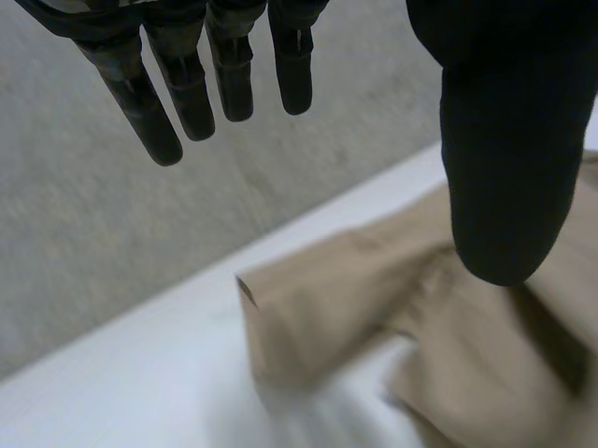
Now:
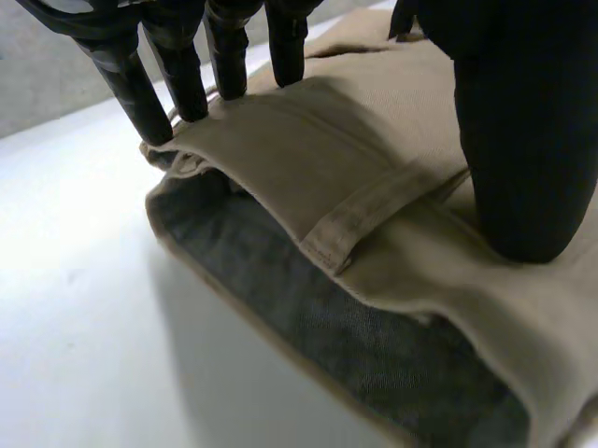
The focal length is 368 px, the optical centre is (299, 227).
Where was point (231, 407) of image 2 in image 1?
out of view
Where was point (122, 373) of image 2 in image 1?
out of view
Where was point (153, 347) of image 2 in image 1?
out of view
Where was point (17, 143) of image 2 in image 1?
[145, 317]
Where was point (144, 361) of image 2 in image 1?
out of view
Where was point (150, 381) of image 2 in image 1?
out of view
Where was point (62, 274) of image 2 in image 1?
out of view
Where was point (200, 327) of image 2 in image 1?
out of view
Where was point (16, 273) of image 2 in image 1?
out of view
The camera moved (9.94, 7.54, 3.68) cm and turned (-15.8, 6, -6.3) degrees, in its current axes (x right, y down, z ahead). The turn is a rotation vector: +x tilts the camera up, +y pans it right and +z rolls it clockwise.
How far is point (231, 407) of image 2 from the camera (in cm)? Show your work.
Match in image 1: out of view, so can't triangulate
Depth by eye ≈ 23.5 cm
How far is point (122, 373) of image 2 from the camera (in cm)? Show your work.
Match in image 1: out of view, so can't triangulate
Depth by eye ≈ 25.7 cm
